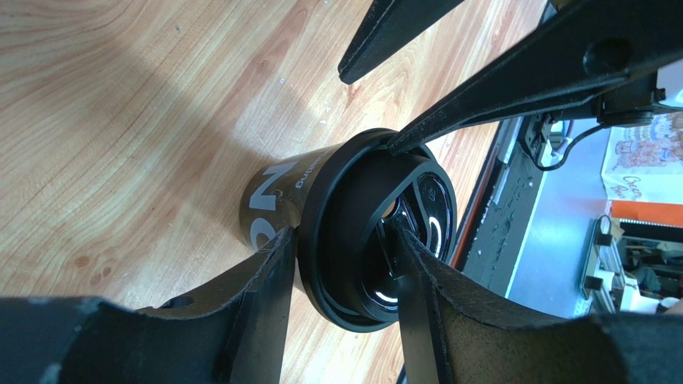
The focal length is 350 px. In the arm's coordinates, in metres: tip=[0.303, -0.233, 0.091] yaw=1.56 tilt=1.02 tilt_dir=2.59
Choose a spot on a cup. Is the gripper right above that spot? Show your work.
Cup: pixel (277, 192)
Spot straight below the gripper: (344, 239)
Gap right in the picture ~ -0.012 m
Gap up in the picture ~ 0.019 m
Picture right, in the arm's axes = (cos(yaw), sin(yaw)) = (cos(1.56), sin(1.56)) = (0.011, 1.000)
Picture up, in the arm's axes = (-sin(yaw), cos(yaw)) = (-1.000, 0.011)
Move = gap right * picture right + gap up * picture up = -0.012 * (0.011, 1.000) + 0.019 * (-1.000, 0.011) = (-0.019, -0.012) m
New position = tip + move = (0.303, -0.233) + (-0.019, -0.012) = (0.284, -0.245) m
Distance to move = sqrt((-0.019)**2 + (-0.012)**2) = 0.022 m
Lined up (within 0.02 m)? 0.022 >= 0.02, so no
